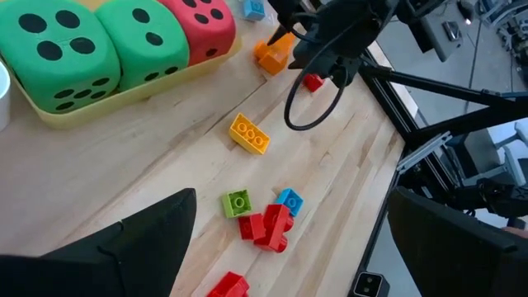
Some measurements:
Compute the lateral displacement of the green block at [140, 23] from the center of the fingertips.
left 14.0 centimetres
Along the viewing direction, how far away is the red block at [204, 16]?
31.8 centimetres
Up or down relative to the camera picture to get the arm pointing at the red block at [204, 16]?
up
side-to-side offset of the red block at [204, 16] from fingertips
left 8.5 centimetres
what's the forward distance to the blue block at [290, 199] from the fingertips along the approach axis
26.3 centimetres
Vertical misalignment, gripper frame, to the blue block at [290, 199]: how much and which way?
down 15.3 centimetres
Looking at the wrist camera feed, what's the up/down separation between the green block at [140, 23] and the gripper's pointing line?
up 8.6 centimetres
